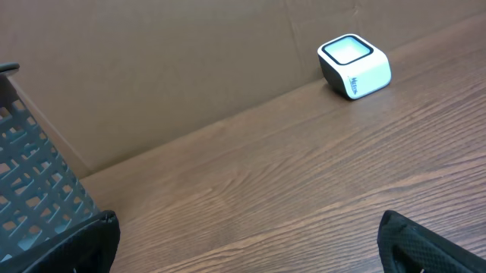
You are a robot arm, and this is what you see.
Is the white barcode scanner less than 40 in from the gripper's fingertips? Answer yes or no.
Answer: yes
